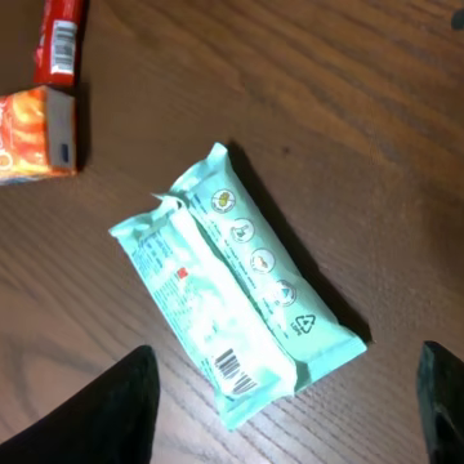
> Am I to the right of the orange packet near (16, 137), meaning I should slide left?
yes
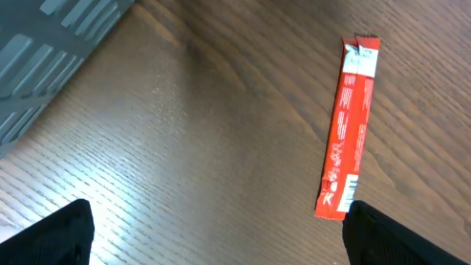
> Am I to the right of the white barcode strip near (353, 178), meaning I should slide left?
no
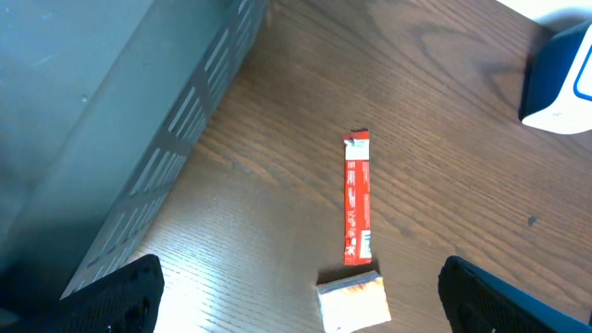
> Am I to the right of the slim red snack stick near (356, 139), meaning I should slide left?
no
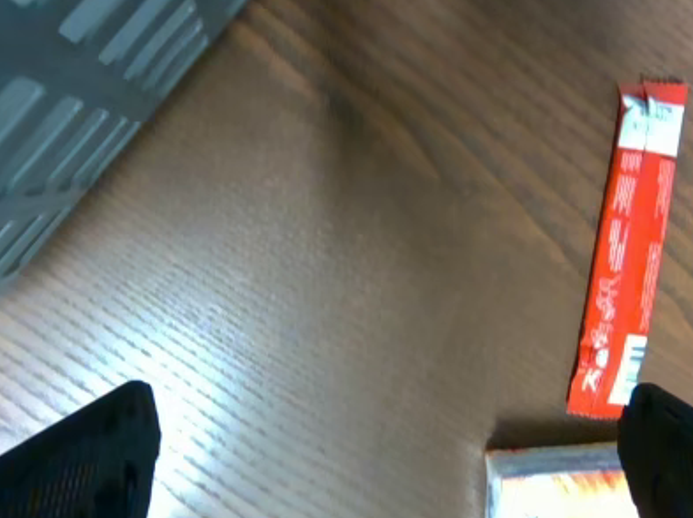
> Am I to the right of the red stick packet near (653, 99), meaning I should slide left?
no
